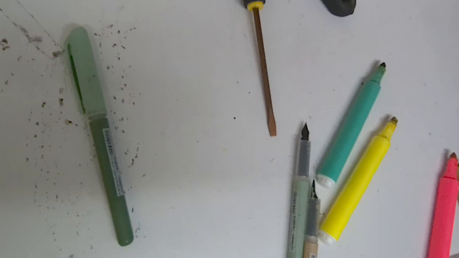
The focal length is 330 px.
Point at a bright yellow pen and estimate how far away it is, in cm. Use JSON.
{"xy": [346, 203], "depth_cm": 26.3}
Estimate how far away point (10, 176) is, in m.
0.207
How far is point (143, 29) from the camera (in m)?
0.246
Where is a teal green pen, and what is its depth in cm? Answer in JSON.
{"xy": [77, 43], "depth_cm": 22.1}
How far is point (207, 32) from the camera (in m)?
0.261
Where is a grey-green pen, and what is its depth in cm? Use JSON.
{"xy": [303, 182], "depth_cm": 25.7}
